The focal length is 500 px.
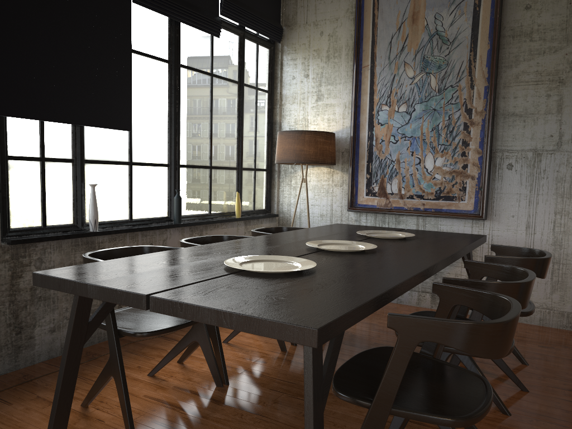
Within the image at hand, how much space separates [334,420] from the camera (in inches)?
123

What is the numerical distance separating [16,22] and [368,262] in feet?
9.90

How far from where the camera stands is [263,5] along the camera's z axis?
6.21 meters

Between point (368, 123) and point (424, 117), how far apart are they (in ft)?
2.24

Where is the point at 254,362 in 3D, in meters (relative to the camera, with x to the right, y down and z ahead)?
(-0.26, 1.08, 4.05)

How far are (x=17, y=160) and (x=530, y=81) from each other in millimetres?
4922

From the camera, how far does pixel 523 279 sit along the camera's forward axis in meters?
3.05

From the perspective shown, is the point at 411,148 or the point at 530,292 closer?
the point at 530,292

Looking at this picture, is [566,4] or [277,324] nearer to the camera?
[277,324]

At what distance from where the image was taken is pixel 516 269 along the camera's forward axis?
10.3ft

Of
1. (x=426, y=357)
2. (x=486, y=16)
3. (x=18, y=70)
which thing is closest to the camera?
(x=426, y=357)

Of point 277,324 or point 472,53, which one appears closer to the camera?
point 277,324

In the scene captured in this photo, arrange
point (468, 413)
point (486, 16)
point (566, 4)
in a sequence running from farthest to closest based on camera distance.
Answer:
point (486, 16) > point (566, 4) > point (468, 413)

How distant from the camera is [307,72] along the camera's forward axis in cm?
648

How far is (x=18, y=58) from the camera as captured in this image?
3.59 metres

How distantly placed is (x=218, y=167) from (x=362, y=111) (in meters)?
1.90

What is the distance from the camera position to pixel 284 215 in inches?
269

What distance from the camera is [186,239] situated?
13.2 feet

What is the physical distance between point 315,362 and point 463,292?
981mm

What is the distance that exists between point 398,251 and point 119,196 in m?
2.61

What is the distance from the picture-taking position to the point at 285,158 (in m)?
5.86

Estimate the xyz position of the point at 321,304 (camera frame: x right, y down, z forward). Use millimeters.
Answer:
(145, 303, 2019)

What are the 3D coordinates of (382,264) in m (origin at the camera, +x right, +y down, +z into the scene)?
(0.59, 0.21, 3.02)
